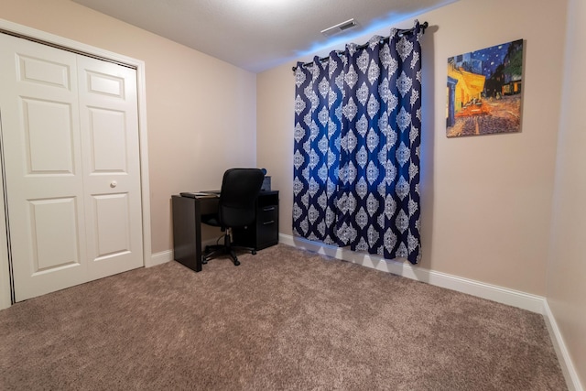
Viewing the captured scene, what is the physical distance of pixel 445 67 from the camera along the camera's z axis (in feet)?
6.69

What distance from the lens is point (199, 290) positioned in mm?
2041

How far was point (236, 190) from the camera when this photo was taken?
8.20ft

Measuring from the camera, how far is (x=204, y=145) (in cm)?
299

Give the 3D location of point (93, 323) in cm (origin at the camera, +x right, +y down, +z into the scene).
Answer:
(-133, 85, 158)

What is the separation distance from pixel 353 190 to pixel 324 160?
0.53 meters

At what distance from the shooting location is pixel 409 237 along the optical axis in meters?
2.20

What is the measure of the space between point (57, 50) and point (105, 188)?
45.6 inches

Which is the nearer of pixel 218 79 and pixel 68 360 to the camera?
pixel 68 360

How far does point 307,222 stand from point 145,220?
181 cm

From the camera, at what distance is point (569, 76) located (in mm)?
1496

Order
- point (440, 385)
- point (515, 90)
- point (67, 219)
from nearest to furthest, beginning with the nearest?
point (440, 385) < point (515, 90) < point (67, 219)

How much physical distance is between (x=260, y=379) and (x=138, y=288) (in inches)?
58.2

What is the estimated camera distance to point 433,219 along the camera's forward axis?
2172mm

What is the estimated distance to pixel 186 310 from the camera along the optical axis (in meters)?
1.74

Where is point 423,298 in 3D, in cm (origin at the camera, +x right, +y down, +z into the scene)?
(107, 84, 195)

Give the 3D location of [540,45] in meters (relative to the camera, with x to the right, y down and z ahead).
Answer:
(1.73, -1.05, 1.66)

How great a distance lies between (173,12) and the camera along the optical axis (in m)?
2.13

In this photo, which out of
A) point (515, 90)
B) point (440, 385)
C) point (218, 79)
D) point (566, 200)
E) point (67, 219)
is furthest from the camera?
point (218, 79)

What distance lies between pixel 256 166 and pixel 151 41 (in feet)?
6.11

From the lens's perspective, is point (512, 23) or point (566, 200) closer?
point (566, 200)

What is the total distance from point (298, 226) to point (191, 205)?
1300mm

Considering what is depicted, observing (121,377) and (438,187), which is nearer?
(121,377)
